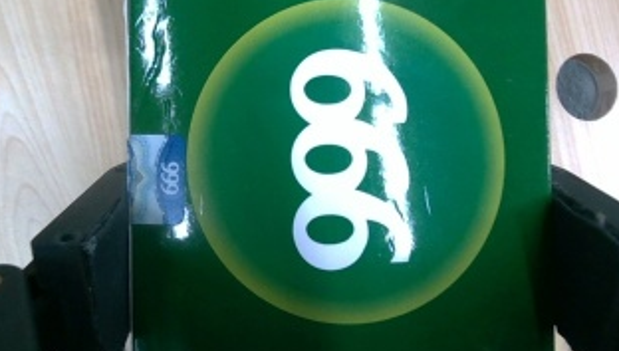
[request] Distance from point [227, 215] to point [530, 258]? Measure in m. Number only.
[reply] 0.056
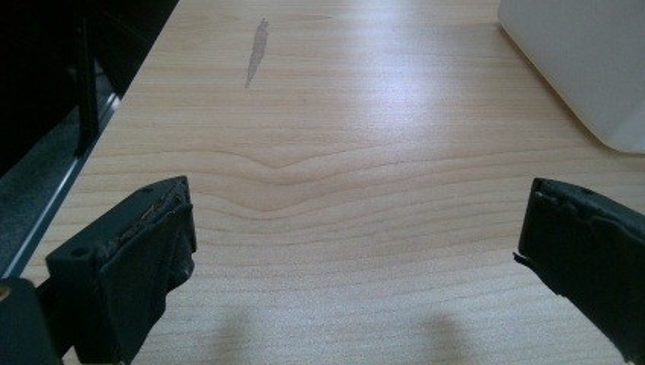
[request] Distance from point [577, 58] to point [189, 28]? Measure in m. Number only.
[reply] 0.248
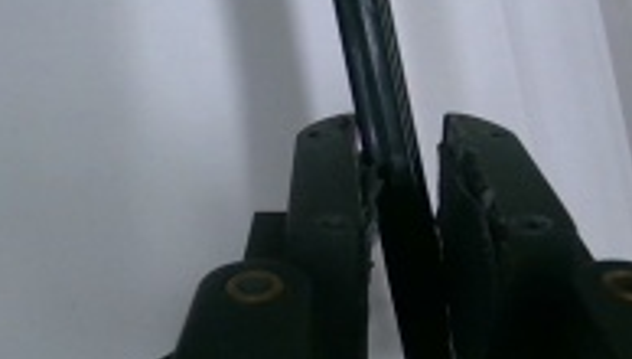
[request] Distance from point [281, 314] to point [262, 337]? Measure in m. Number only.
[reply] 0.004
